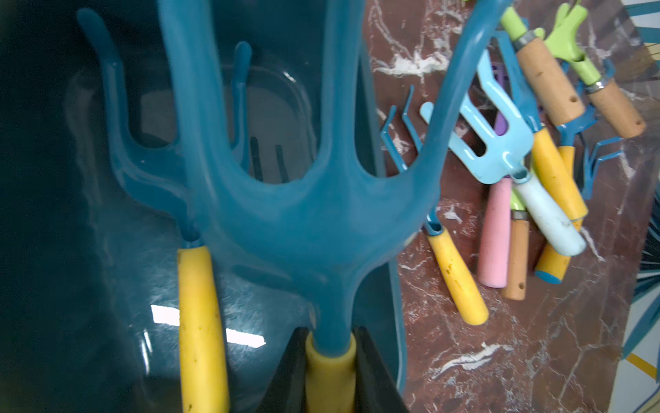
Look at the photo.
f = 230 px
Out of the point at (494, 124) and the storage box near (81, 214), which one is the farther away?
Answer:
the point at (494, 124)
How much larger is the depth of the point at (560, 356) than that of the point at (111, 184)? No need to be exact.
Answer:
0.19 m
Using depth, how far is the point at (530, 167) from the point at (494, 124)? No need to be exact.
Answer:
0.07 m
